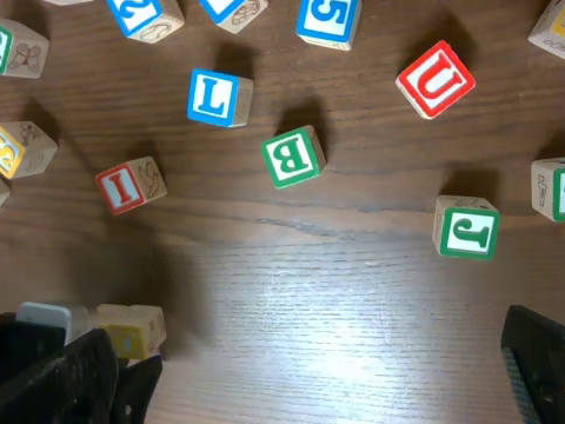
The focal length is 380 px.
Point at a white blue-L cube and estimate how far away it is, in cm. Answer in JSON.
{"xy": [219, 106], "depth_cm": 23.0}
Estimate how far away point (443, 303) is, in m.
0.264
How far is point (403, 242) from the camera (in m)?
0.259
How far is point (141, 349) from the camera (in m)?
0.287
